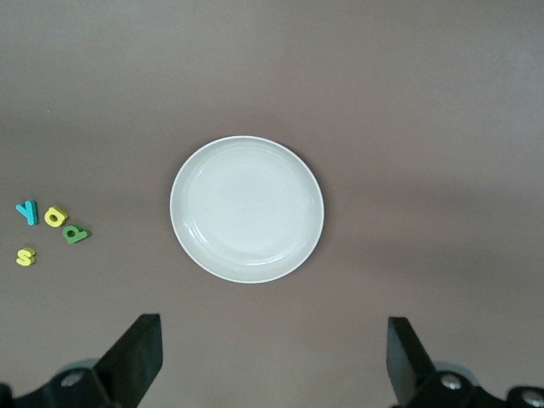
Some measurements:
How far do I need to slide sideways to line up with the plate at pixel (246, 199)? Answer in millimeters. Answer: I'd say 61 mm to the left.
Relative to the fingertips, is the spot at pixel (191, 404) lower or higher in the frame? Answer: The spot at pixel (191, 404) is lower in the frame.
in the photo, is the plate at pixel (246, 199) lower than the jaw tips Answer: No.
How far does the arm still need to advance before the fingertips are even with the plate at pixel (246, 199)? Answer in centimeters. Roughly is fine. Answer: Roughly 35 cm ahead of the tips.
